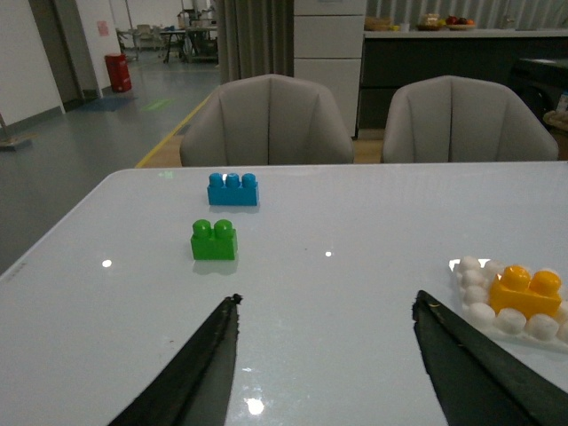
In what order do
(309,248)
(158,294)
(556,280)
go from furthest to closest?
(309,248)
(158,294)
(556,280)

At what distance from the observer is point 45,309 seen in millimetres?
468

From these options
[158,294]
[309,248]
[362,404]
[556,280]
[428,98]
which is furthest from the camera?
[428,98]

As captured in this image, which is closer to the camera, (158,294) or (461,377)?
(461,377)

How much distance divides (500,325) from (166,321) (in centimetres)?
40.2

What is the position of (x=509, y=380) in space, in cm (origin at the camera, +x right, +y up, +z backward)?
(4.2, -3.0, -6.6)

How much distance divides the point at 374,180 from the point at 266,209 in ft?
0.925

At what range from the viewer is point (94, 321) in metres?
0.448

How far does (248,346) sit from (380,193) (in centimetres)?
47.1

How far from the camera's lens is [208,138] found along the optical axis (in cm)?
102.7

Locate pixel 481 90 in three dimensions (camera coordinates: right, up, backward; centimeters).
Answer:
(59.2, 38.1, -105.2)

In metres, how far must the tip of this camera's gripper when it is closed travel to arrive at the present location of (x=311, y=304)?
0.376

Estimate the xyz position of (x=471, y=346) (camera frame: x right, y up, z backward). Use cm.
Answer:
(4.0, -2.7, -7.5)

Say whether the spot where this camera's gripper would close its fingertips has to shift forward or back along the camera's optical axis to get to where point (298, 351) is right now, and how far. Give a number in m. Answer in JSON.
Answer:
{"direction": "forward", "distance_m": 0.299}

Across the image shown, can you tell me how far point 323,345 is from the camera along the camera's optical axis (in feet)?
1.337

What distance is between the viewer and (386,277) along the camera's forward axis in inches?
20.13

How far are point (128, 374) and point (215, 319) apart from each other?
0.358m

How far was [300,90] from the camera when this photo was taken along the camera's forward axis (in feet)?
3.456

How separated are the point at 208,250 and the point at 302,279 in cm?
15.1

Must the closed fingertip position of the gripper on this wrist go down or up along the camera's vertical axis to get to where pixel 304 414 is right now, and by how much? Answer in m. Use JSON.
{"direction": "down", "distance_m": 0.166}

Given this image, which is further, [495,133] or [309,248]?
[495,133]

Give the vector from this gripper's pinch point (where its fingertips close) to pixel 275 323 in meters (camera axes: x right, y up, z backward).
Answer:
(-0.019, -0.109, -0.337)

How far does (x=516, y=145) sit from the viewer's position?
1.019 m

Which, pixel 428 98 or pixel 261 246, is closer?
pixel 261 246

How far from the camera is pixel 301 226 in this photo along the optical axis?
0.638 metres

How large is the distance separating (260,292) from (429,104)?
848mm

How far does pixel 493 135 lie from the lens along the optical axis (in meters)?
1.048
